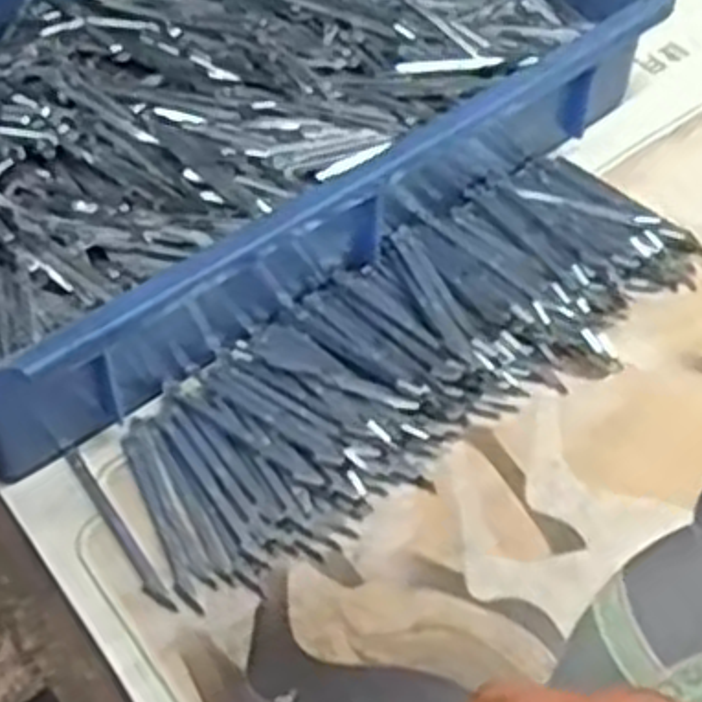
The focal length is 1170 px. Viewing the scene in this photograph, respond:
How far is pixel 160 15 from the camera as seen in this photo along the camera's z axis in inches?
25.70

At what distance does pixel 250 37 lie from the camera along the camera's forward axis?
63.8cm

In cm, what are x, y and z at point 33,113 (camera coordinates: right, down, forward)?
(-17.0, -12.7, 61.1)

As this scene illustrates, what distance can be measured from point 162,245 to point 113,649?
20.8cm

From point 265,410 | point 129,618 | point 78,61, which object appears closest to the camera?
point 129,618

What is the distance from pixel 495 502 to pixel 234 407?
122mm

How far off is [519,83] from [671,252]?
0.363ft

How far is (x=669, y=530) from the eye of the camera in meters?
0.48

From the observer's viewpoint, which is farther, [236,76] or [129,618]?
[236,76]

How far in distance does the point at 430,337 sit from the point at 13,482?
0.20 metres

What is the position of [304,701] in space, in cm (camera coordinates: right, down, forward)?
(-1.8, 12.8, 44.7)

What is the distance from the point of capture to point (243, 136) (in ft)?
2.00

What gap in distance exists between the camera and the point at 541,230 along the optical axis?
57.9 cm

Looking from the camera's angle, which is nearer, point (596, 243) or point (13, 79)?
point (596, 243)

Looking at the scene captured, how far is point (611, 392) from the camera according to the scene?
21.05 inches

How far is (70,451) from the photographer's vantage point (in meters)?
0.53

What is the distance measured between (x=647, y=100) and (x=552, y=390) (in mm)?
226

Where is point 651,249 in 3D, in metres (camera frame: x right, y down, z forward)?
(0.146, -0.050, 0.574)

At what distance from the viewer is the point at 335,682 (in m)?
0.45

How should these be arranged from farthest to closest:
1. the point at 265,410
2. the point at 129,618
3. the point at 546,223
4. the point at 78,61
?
the point at 78,61 > the point at 546,223 > the point at 265,410 > the point at 129,618

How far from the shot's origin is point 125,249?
58.8 centimetres

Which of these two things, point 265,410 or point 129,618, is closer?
point 129,618

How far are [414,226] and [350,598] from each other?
7.70 inches
